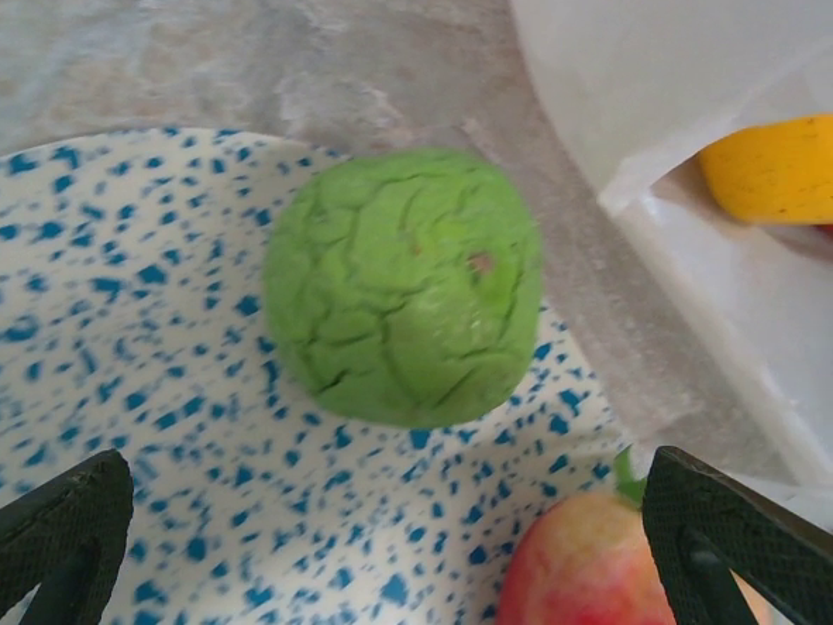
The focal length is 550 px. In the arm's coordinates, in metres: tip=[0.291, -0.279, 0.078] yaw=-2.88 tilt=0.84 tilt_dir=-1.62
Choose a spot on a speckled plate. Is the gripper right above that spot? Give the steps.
Speckled plate: pixel (88, 313)
Where the gripper would land: (313, 475)
Error right in the image ≈ -0.063 m
Error up in the image ≈ 0.043 m
Image right, in the arm's axes = (cos(yaw), sin(yaw)) = (cos(-2.88), sin(-2.88)) = (-0.966, -0.259)
Image up, in the arm's axes = (-sin(yaw), cos(yaw)) = (0.259, -0.966)
Move = error right × image right + error up × image up = -0.063 × (-0.966, -0.259) + 0.043 × (0.259, -0.966) = (0.072, -0.025) m
Target = tip + move = (0.291, -0.279) + (0.072, -0.025) = (0.363, -0.304) m
Length of the move = √(0.072² + (-0.025)²) = 0.076 m
Lined up (within 0.02 m)? 0.076 ≥ 0.02, so no
